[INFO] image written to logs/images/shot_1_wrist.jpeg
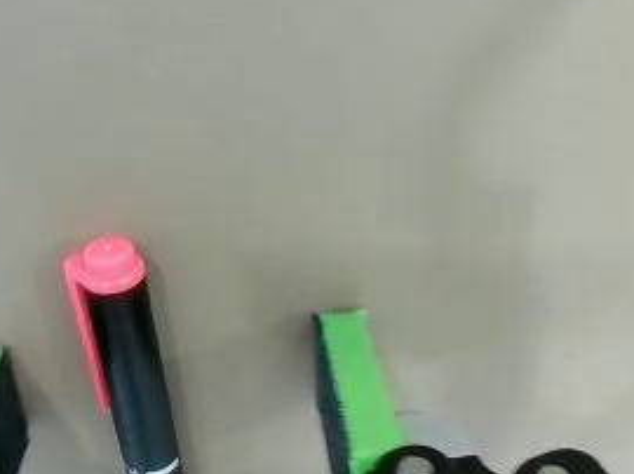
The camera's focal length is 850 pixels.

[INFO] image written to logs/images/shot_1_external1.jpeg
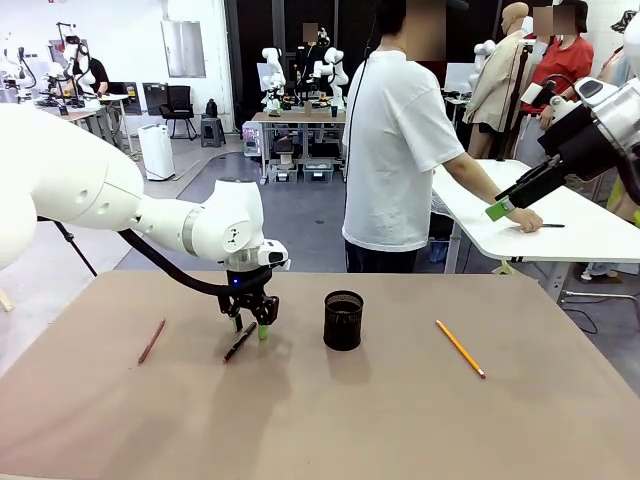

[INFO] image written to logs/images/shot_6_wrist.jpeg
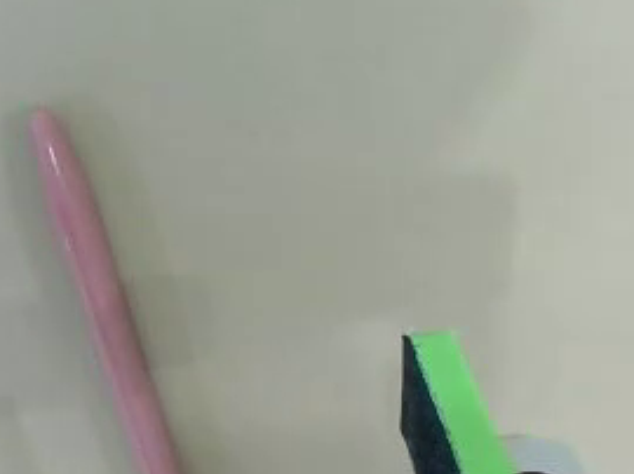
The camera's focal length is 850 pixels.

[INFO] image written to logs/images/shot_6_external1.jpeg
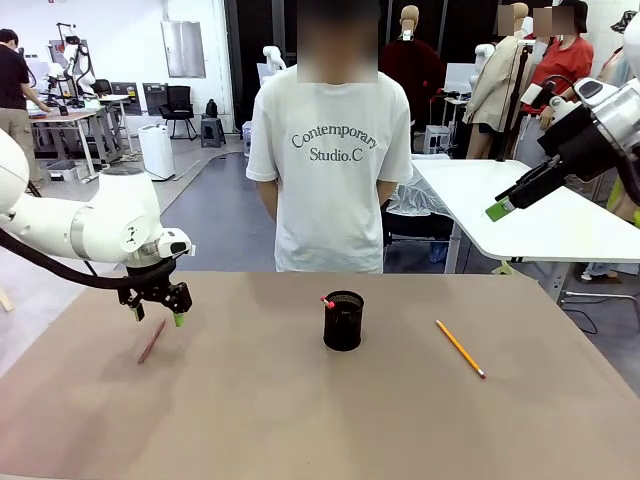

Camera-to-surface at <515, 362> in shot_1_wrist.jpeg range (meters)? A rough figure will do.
0.17
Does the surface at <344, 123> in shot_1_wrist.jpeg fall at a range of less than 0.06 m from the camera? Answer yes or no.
No.
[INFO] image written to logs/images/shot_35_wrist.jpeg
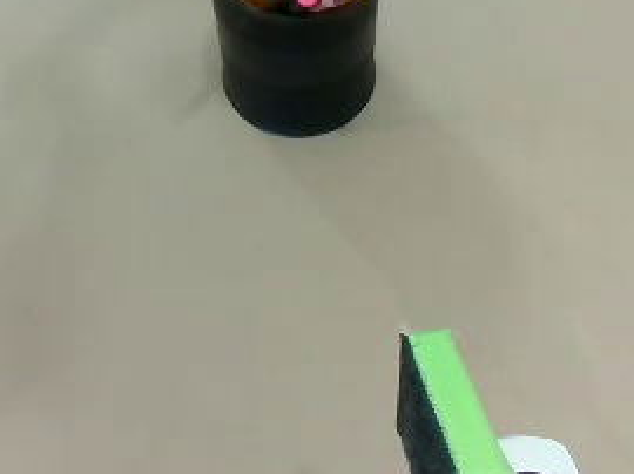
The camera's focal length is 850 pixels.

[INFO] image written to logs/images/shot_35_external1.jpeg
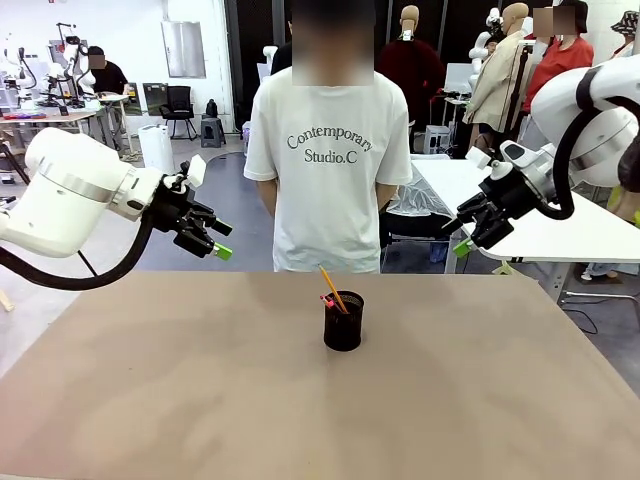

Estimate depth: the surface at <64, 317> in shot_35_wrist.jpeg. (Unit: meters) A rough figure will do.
0.40
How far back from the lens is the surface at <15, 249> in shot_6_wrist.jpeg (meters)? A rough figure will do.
0.17
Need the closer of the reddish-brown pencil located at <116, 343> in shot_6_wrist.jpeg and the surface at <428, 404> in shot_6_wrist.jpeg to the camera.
surface at <428, 404> in shot_6_wrist.jpeg
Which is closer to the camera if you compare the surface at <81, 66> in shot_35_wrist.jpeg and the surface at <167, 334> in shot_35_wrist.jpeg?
surface at <167, 334> in shot_35_wrist.jpeg
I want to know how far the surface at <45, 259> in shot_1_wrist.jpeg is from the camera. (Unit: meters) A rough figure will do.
0.14
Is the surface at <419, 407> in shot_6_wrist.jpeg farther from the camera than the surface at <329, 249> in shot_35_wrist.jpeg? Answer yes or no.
No.
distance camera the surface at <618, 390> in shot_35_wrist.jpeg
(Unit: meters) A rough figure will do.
0.38
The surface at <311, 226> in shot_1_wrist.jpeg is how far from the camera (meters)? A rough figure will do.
0.15
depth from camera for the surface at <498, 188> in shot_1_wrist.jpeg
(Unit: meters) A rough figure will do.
0.15
